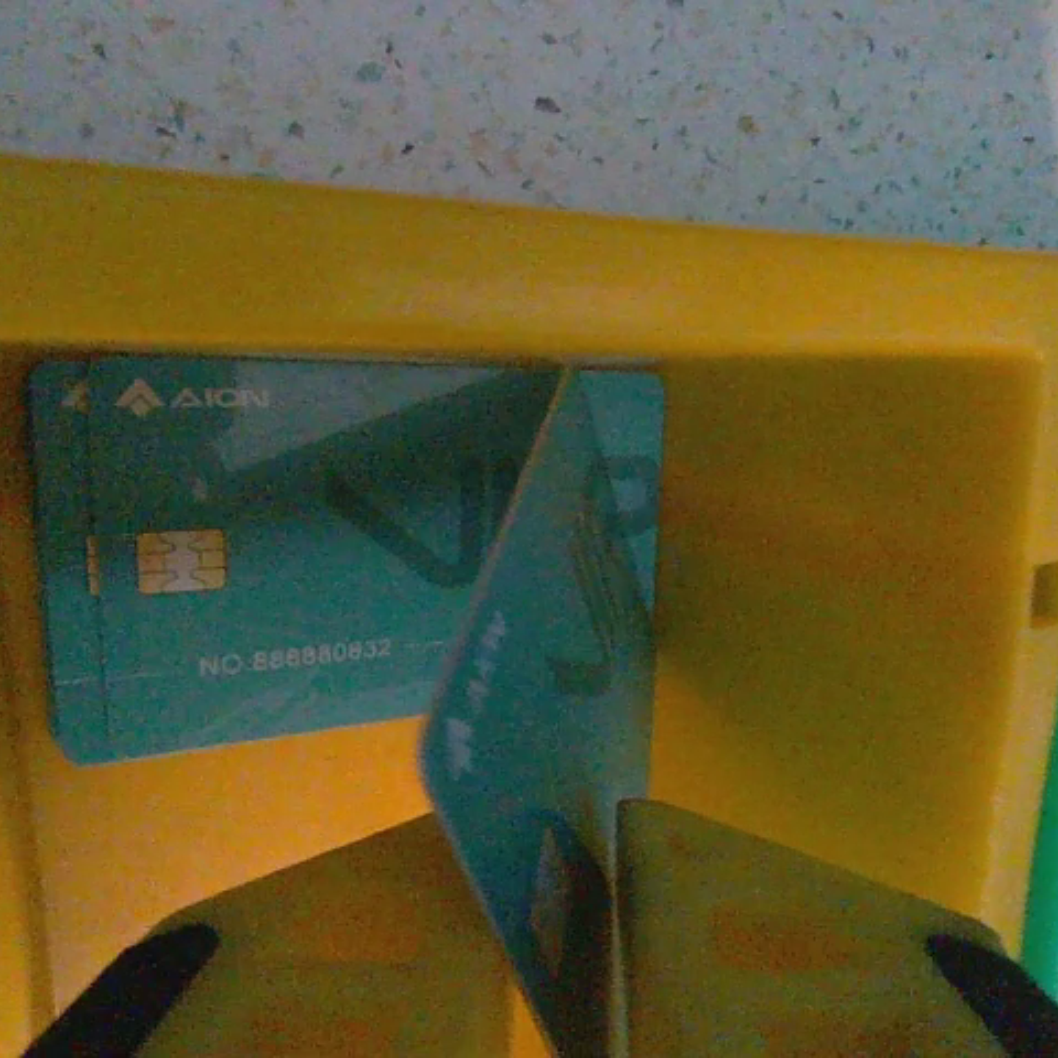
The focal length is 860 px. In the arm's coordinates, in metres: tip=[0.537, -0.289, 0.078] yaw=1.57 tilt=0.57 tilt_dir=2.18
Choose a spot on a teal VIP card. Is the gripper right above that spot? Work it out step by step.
Teal VIP card: pixel (265, 530)
Where the gripper would land: (569, 843)
Offset right in the image ≈ -0.023 m
Offset up in the image ≈ 0.030 m
Image right, in the arm's axes = (cos(yaw), sin(yaw)) = (cos(1.57), sin(1.57)) = (0.001, 1.000)
Image up, in the arm's axes = (-sin(yaw), cos(yaw)) = (-1.000, 0.001)
Move = offset right × image right + offset up × image up = -0.023 × (0.001, 1.000) + 0.030 × (-1.000, 0.001) = (-0.030, -0.023) m
Goal = tip + move = (0.537, -0.289) + (-0.030, -0.023) = (0.507, -0.312) m
Length of the move = √((-0.030)² + (-0.023)²) = 0.038 m
Lined up (within 0.02 m)? 0.038 ≥ 0.02, so no
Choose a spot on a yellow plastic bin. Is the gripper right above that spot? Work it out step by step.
Yellow plastic bin: pixel (878, 406)
Where the gripper would land: (569, 843)
Offset right in the image ≈ 0.040 m
Offset up in the image ≈ 0.047 m
Image right, in the arm's axes = (cos(yaw), sin(yaw)) = (cos(1.57), sin(1.57)) = (0.001, 1.000)
Image up, in the arm's axes = (-sin(yaw), cos(yaw)) = (-1.000, 0.001)
Move = offset right × image right + offset up × image up = 0.040 × (0.001, 1.000) + 0.047 × (-1.000, 0.001) = (-0.047, 0.040) m
Goal = tip + move = (0.537, -0.289) + (-0.047, 0.040) = (0.490, -0.249) m
Length of the move = √((-0.047)² + 0.040²) = 0.062 m
Lined up (within 0.02 m)? 0.062 ≥ 0.02, so no
